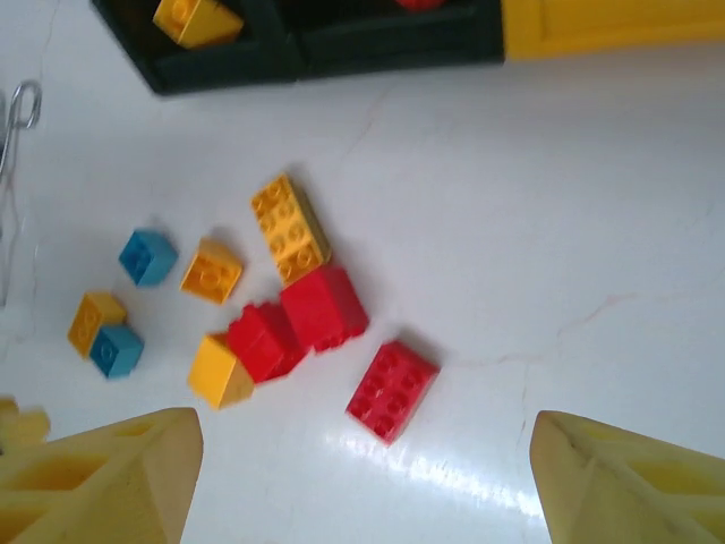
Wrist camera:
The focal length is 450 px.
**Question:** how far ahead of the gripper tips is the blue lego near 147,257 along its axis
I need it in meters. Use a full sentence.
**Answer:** The forward distance from the fingertips along the gripper's pointing direction to the blue lego near 147,257 is 0.239 meters.

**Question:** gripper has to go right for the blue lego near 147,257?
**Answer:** nope

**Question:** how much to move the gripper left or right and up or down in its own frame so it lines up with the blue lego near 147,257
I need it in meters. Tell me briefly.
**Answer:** Move the gripper 0.167 meters left and 0.071 meters down.

